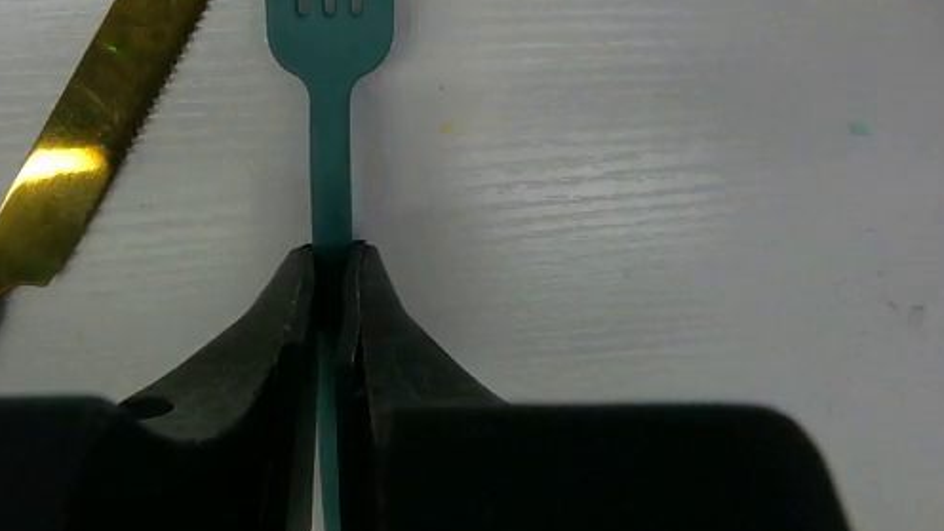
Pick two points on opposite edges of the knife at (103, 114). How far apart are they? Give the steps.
Actual size ≈ 1.6 cm
Edge pixels: (63, 91), (136, 133)
Size in pixels = √((136 - 63)² + (133 - 91)²) = 84 px
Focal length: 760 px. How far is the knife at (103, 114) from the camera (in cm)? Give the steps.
Depth = focal length × actual size / size in pixels = 760 × 1.6 / 84 = 14.5 cm
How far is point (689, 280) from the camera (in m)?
0.159
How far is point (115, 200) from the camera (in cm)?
15.5
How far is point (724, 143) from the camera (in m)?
0.151
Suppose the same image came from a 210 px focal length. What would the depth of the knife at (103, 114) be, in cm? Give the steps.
Depth = focal length × actual size / size in pixels = 210 × 1.6 / 84 = 4.0 cm
